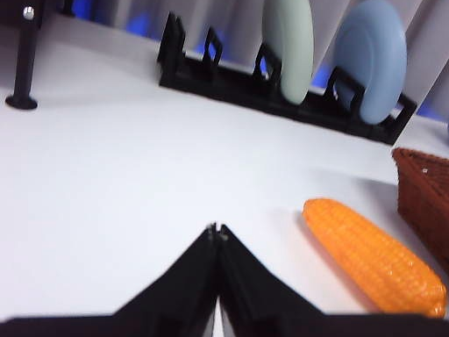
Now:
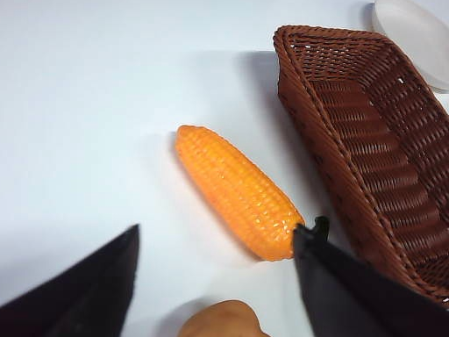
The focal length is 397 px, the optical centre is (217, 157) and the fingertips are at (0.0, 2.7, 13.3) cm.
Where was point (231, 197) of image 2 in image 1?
[360, 251]
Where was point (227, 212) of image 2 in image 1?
[356, 267]
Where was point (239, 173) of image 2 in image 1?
[369, 229]
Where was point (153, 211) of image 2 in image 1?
[279, 258]
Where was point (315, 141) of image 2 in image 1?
[445, 242]
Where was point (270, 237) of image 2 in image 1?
[408, 289]
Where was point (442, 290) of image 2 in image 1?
out of view
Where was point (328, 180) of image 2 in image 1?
out of view
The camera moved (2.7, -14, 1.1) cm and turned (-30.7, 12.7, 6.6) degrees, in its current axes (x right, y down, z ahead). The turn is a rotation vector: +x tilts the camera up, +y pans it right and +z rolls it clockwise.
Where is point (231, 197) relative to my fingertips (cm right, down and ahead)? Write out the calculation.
Match in image 1: (360, 251)
Lens distortion: small
Corrected for the turn = (360, 251) rotated by (30.7, -12.7, -6.6) degrees = (264, 21)
Shift in y = 21 - 197 = -176 px
Pixels from centre = 21 - 157 = -136 px
Depth = (focal length · move down - pixels from centre · move ahead) / shift = (397 · (-14) - (-136) · 1.1) / (-176) = (-5558 - (-149.6)) / (-176) = -5408.4 / (-176) = 30.7 cm
Right of the camera = (x - centre x) · depth / focal length = (231 - 217) · 30.7 / 397 = 1.1 cm
Down from the camera = (y - centre y) · depth / focal length = (197 - 157) · 30.7 / 397 = 3.1 cm
From the fingertips = (right, down, depth) - fingertips = (1.1, 3.1, 30.7) - (0.0, 2.7, 13.3) = (1.1, 0.4, 17.4) cm
Would closing now pinch that exact spot? no
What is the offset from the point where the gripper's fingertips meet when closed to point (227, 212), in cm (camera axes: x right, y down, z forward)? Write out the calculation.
Match in image 1: (356, 267)
Lens distortion: small
Corrected for the turn = (356, 267) rotated by (30.7, -12.7, -6.6) degrees = (261, 37)
Shift in y = 37 - 212 = -175 px
Pixels from centre = 37 - 157 = -120 px
Depth = (focal length · move down - pixels from centre · move ahead) / shift = (397 · (-14) - (-120) · 1.1) / (-175) = (-5558 - (-132)) / (-175) = -5426 / (-175) = 31.0 cm
Right of the camera = (x - centre x) · depth / focal length = (227 - 217) · 31.0 / 397 = 0.8 cm
Down from the camera = (y - centre y) · depth / focal length = (212 - 157) · 31.0 / 397 = 4.3 cm
From the fingertips = (right, down, depth) - fingertips = (0.8, 4.3, 31.0) - (0.0, 2.7, 13.3) = (0.8, 1.6, 17.7) cm
Would closing now pinch that exact spot? no
